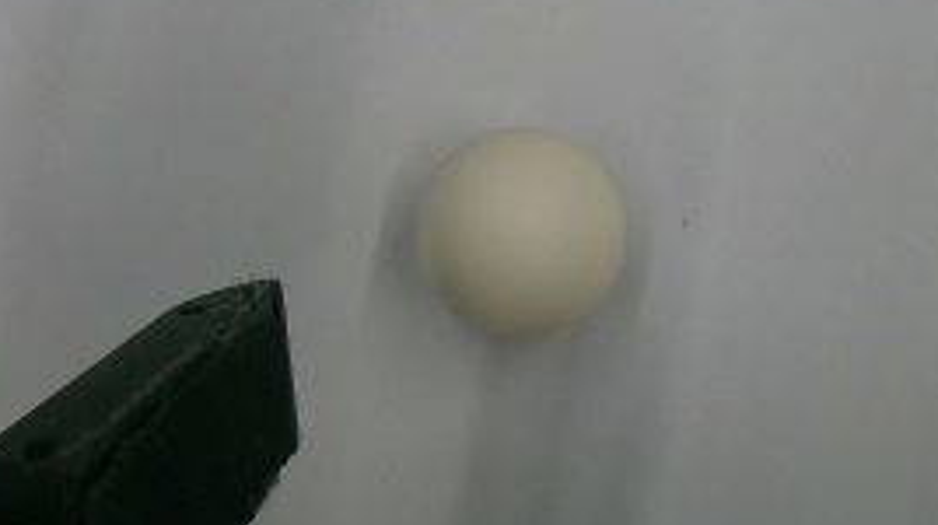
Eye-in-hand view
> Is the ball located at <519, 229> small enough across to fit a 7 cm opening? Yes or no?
yes
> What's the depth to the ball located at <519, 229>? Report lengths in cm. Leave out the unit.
13.3
